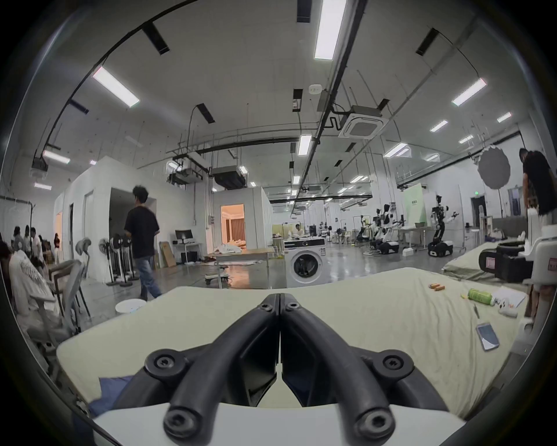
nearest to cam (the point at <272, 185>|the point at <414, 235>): The point at <414, 235>
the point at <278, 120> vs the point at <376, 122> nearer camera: The point at <376, 122>
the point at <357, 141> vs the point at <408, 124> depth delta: 7.3 feet
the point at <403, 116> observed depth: 15.1 feet
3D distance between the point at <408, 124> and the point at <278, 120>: 19.6 feet
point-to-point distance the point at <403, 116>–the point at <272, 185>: 25.2 feet
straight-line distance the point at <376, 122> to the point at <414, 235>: 14.3 feet
